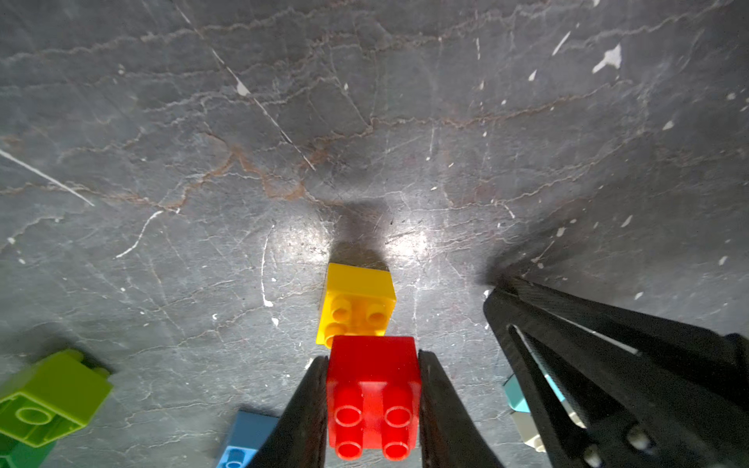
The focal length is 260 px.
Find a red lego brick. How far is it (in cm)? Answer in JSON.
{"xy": [373, 396], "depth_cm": 8.2}
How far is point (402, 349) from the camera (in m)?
0.09
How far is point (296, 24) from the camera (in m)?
0.09
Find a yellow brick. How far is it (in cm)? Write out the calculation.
Location: (356, 301)
Edge pixels: (322, 304), (391, 315)
Size in the image = sqrt((391 - 322)^2 + (315 - 304)^2) = 70 px
Physical size ≈ 3.1 cm
Depth = focal length * physical size / size in the image = 260 * 3.1 / 70 = 11.5 cm
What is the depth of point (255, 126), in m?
0.10
